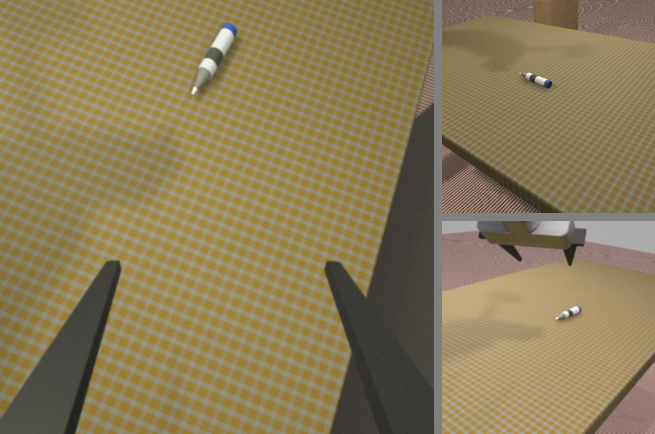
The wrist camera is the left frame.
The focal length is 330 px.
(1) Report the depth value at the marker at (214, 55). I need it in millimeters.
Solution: 336
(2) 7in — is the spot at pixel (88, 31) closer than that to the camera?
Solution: no
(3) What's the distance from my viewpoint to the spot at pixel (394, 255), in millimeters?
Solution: 865
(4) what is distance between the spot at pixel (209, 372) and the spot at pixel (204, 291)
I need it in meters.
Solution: 0.066
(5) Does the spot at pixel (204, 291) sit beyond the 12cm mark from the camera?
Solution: yes
